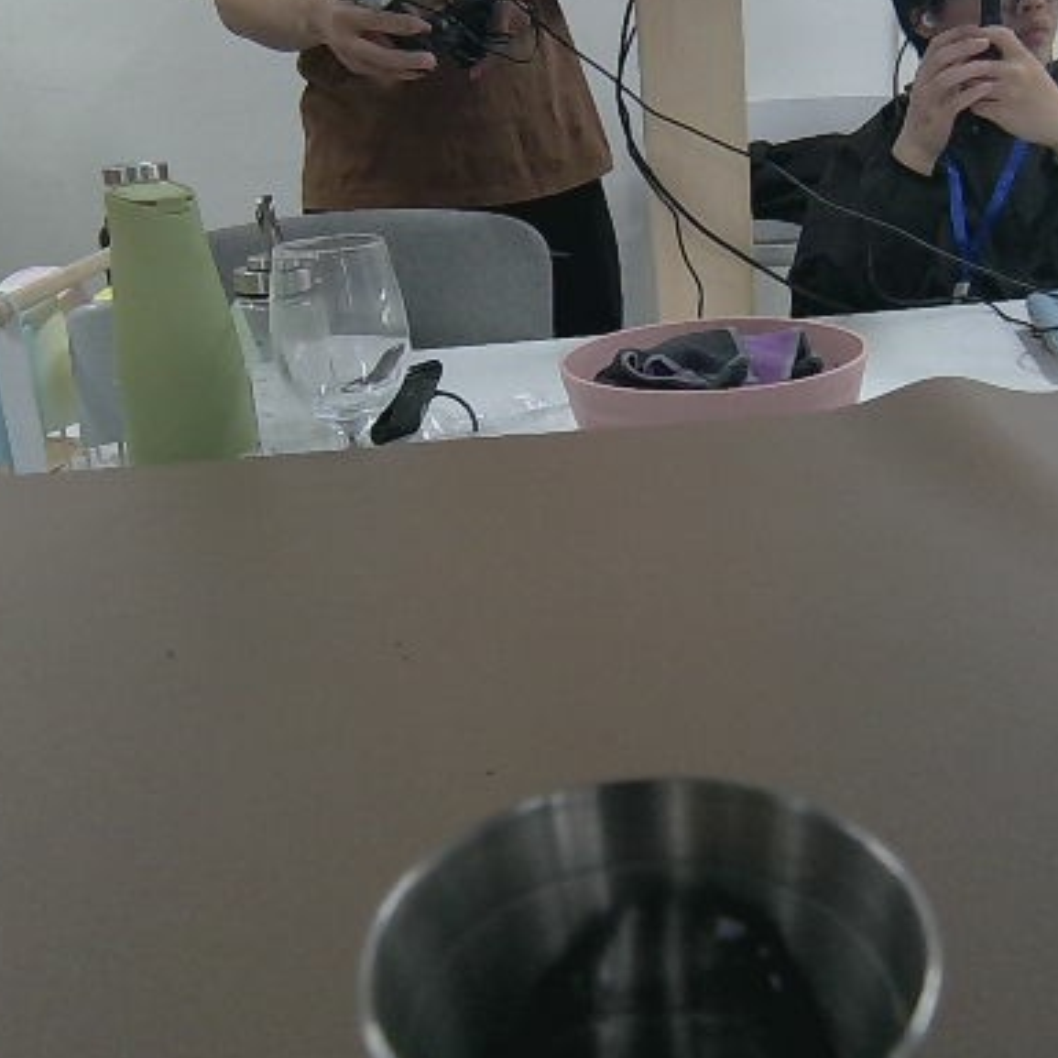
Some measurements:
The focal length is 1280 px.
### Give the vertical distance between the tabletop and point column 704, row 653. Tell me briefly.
Relative to the tabletop, the height of point column 704, row 653 is 0.000m.

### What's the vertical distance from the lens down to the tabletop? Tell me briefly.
The camera is 0.189m above the tabletop.

